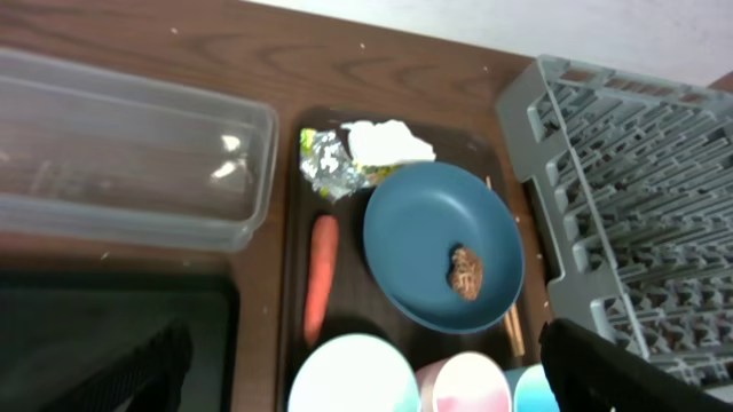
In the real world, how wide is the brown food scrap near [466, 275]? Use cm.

3.9

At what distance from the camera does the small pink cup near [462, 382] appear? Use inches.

13.9

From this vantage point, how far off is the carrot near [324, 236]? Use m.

0.400

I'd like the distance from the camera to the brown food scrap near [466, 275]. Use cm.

43.7

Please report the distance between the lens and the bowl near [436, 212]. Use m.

0.486

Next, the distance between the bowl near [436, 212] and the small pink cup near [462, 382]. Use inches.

8.2

